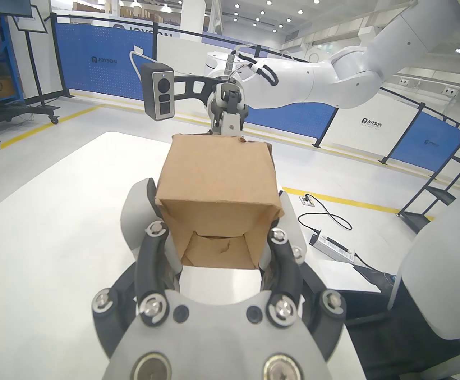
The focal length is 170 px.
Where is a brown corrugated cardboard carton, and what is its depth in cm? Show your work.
Location: (217, 199)
Opposite edges: (155, 198), (280, 204)
Size in pixels = √((280 − 155)² + (204 − 198)²) = 125 px
Actual size ≈ 6.8 cm
Depth = focal length × actual size ÷ size in pixels = 170 × 6.8 ÷ 125 = 9.2 cm
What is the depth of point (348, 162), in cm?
271.0
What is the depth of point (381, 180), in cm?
237.0
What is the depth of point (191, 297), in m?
0.230
